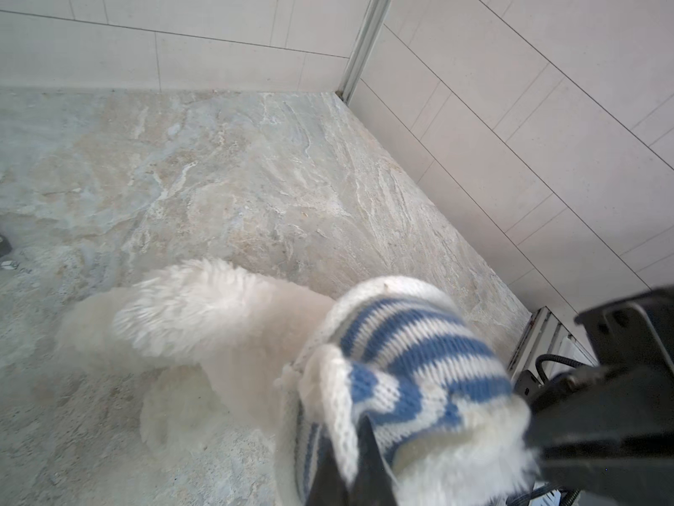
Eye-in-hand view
**Question:** Could you estimate how far point x=148, y=217 is from the camera? I need it in cm. No need to be exact. Use a full sentence.
**Answer:** The camera depth at point x=148, y=217 is 37 cm.

**Question:** How far is point x=451, y=127 from me, looking through this camera? I need it in cm. No need to be exact. Use a full sentence.
**Answer:** Looking through the camera, point x=451, y=127 is about 66 cm away.

**Question:** Point x=667, y=54 — depth? I need it in cm. No need to be exact. Use a full sentence.
**Answer:** Point x=667, y=54 is at a depth of 42 cm.

**Question:** Estimate the distance between the camera and point x=368, y=83. I need it in cm. No need to be exact. Use a full sentence.
**Answer:** The camera sees point x=368, y=83 at a depth of 77 cm.

**Question:** Guess how far point x=315, y=100 is from the lens. I need it in cm. No need to be exact. Use a full sentence.
**Answer:** Point x=315, y=100 is at a depth of 71 cm.

**Question:** Are the camera and point x=199, y=173 more than 22 cm apart?
**Answer:** Yes

**Question:** What's the camera depth reading for point x=29, y=456? I need it in cm. No need to be exact. Use a full sentence.
**Answer:** Point x=29, y=456 has a depth from the camera of 22 cm.

